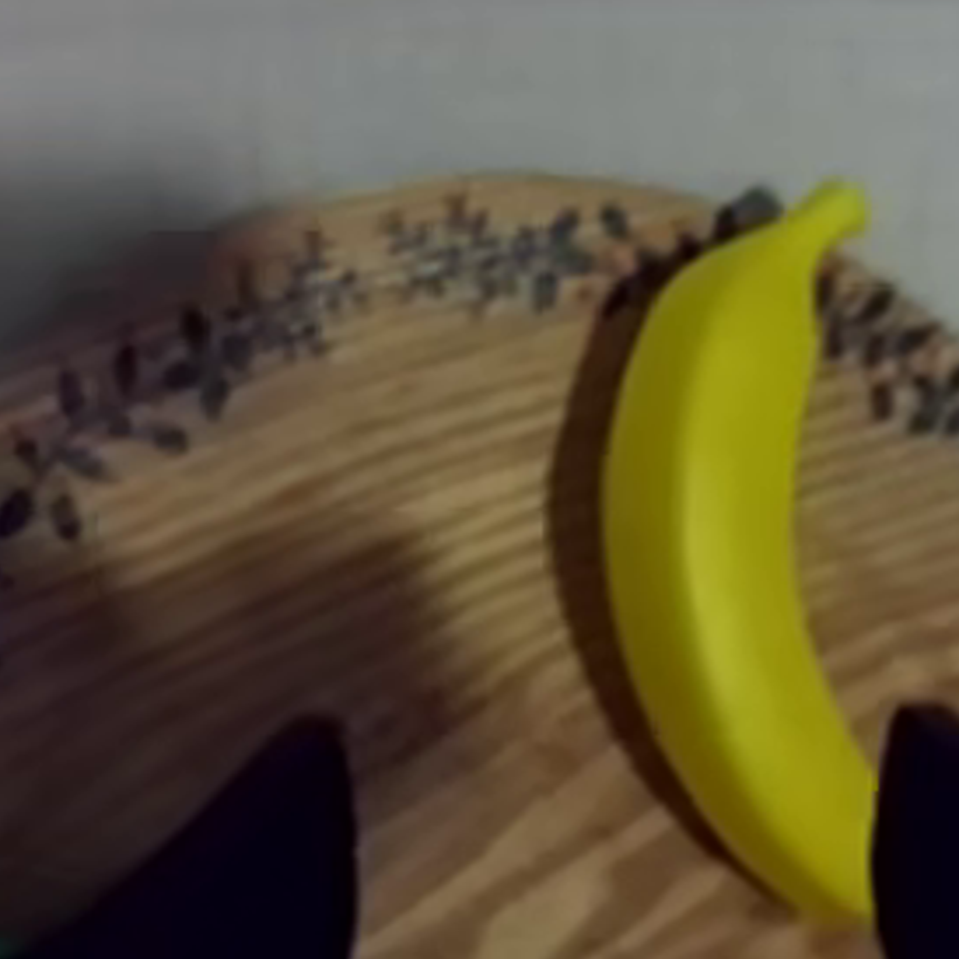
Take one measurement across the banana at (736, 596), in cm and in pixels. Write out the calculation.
True span ≈ 12.7 cm
Edge pixels: (730, 237), (742, 874)
Apparent span = √((742 - 730)² + (874 - 237)²) = 637 px
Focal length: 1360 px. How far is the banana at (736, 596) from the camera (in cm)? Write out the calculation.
Depth = focal length × true span / apparent span = 1360 × 12.7 / 637 = 27.1 cm
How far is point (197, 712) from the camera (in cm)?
24.7
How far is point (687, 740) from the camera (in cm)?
25.5
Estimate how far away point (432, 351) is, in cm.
26.0
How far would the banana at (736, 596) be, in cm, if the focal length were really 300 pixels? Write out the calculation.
Depth = focal length × true span / apparent span = 300 × 12.7 / 637 = 6.0 cm
